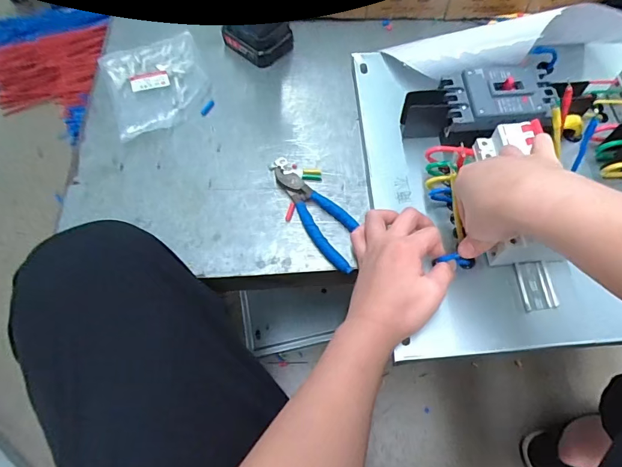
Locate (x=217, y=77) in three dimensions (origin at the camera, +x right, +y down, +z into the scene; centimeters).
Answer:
(-13.5, -22.8, 61.5)

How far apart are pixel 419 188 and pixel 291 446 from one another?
0.33m

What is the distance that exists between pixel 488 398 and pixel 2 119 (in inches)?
54.02

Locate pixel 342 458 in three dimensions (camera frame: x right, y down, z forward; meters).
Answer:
(0.022, 0.152, 0.279)

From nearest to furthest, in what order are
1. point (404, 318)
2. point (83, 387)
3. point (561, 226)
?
point (561, 226), point (83, 387), point (404, 318)

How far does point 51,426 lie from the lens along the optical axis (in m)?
0.31

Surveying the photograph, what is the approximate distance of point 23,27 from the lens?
126.7cm

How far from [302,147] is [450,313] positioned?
0.28m

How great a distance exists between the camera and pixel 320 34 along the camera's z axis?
65.5 cm

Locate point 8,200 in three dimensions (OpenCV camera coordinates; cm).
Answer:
(-72.6, -8.1, 104.8)

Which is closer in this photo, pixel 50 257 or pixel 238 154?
pixel 50 257

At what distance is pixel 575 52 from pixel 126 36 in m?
0.69

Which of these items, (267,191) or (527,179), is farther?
(267,191)

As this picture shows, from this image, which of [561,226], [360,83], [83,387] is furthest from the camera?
[360,83]

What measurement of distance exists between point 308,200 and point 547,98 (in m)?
0.30

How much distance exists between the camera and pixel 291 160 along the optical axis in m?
0.54

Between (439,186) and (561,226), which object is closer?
(561,226)

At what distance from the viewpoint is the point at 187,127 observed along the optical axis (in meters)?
0.58

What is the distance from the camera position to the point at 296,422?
0.29 metres

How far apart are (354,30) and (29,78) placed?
1.03 metres

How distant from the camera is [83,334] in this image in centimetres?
31.2

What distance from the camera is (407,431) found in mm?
774

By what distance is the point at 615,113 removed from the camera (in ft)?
1.74
